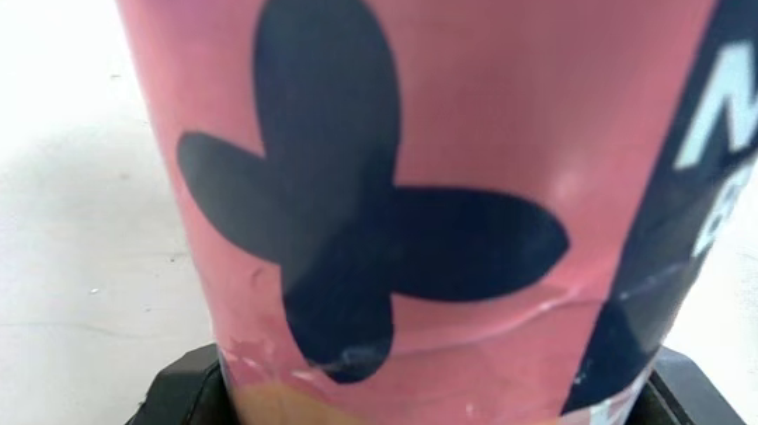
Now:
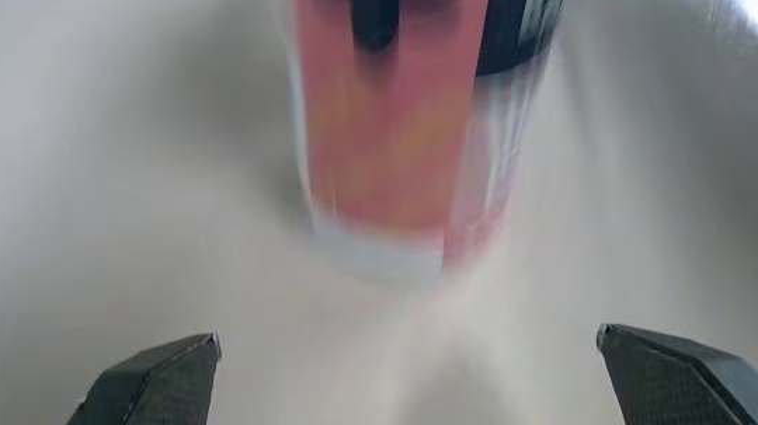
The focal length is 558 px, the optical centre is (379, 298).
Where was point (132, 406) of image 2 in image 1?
on the gripper
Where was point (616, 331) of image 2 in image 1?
on the gripper
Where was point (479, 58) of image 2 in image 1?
moved
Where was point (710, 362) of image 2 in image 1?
on the gripper
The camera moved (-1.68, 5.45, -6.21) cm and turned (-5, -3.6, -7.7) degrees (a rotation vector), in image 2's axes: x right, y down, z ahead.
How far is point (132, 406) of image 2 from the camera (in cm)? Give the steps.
Match in image 1: it moves with the camera, so can't triangulate
Depth by eye: about 6.8 cm
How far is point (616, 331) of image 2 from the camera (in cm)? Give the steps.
Match in image 1: it moves with the camera, so can't triangulate
Depth by eye: about 9.5 cm
